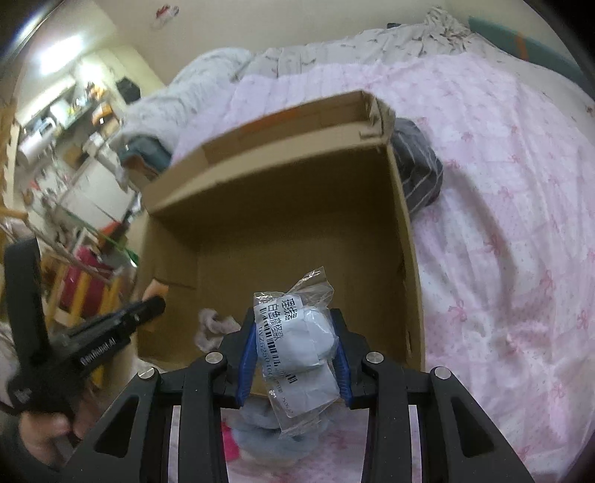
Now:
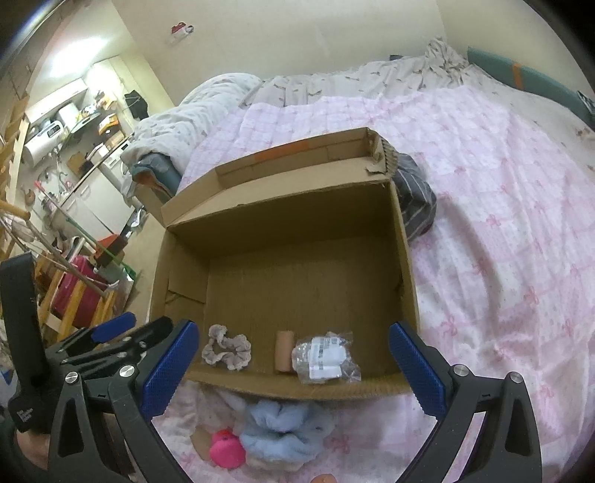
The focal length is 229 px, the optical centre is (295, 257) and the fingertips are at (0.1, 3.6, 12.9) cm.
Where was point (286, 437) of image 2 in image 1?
[276, 433]
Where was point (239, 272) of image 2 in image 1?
[230, 255]
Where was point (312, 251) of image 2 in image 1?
[306, 228]
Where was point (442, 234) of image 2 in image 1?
[450, 206]
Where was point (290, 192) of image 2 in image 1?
[277, 162]
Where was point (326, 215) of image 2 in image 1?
[317, 187]
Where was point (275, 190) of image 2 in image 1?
[263, 162]
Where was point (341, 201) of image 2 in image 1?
[331, 170]
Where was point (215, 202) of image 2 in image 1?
[201, 180]
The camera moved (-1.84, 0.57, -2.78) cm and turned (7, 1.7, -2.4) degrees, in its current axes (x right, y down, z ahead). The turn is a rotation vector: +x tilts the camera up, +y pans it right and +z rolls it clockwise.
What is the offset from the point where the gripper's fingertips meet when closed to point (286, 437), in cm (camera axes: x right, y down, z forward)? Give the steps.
Match in image 1: (276, 433)
Lens distortion: noticeable, but triangulation still works here
Corrected for the turn = (276, 433) rotated by (-7, -1.7, 2.4) degrees = (258, 482)
Parallax in y = 482 - 437 = 45 px
Pixels from centre = 482 - 257 = 225 px
Depth = (focal length · move down - pixels from centre · move ahead) / parallax = (229 · 0.57 - 225 · (-2.78)) / 45 = (130.53 - (-625.5)) / 45 = 756.03 / 45 = 16.8 cm
Right of the camera ≈ -0.9 cm
Down from the camera ≈ 17.0 cm
Offset = (right, down, depth) - fingertips = (-0.9, 17.0, 16.8) - (0.1, 3.6, 12.9) = (-1.0, 13.4, 3.9) cm
Between the fingers? no
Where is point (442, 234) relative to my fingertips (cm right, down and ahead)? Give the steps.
Match in image 1: (450, 206)
Lens distortion: too large to triangulate
Estimated depth ≈ 27.9 cm
Right of the camera ≈ 21.1 cm
Down from the camera ≈ -3.4 cm
Offset = (right, down, depth) - fingertips = (21.1, -3.4, 27.9) - (0.1, 3.6, 12.9) = (21.0, -7.0, 15.0) cm
Between the fingers? no
